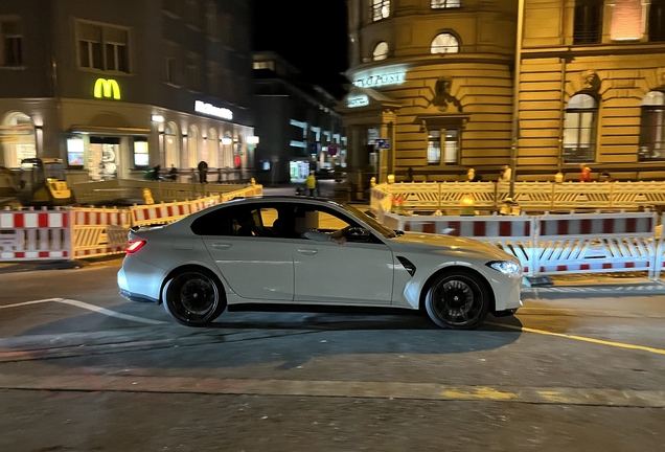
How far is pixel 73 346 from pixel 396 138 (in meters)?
22.8

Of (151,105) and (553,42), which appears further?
(151,105)

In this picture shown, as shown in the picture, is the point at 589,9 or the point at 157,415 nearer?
the point at 157,415

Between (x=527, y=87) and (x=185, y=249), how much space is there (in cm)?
2326

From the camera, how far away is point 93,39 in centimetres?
3002

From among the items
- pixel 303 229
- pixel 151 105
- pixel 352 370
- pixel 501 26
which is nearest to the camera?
pixel 352 370

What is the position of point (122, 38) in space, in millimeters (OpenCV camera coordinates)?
(-11593, -10378, 31266)

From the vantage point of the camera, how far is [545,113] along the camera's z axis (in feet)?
86.2

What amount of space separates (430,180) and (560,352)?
2165 centimetres

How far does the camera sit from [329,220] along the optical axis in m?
7.83

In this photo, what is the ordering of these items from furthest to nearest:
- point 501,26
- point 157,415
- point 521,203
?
point 501,26, point 521,203, point 157,415

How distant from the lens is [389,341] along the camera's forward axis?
243 inches

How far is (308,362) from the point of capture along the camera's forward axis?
18.2 ft

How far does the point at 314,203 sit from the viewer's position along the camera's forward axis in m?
6.91

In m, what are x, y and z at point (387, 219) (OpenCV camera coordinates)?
(0.99, -0.12, 10.21)

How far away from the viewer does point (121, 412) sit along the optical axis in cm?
440

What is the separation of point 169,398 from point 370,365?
1871 mm

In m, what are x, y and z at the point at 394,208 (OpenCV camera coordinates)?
(1.97, -0.55, 17.91)

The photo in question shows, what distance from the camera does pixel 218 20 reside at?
140 ft

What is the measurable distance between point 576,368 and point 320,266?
2870 mm

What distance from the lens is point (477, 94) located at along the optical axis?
26.4 meters

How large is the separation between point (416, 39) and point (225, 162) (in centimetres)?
2268
